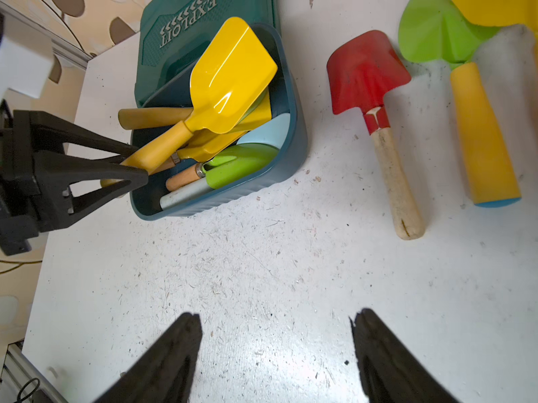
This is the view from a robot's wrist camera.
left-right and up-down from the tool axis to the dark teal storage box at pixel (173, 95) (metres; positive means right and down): [-0.136, -0.066]
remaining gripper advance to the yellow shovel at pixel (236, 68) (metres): 0.186
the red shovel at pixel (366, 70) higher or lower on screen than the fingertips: higher
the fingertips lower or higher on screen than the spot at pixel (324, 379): higher
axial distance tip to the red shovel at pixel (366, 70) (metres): 0.177
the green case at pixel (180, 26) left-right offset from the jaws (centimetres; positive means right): -13.4
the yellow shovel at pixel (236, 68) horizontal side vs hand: left
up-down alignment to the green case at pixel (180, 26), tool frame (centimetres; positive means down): -14.8
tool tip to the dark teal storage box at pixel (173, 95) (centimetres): 30.6
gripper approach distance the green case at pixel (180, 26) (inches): 12.8
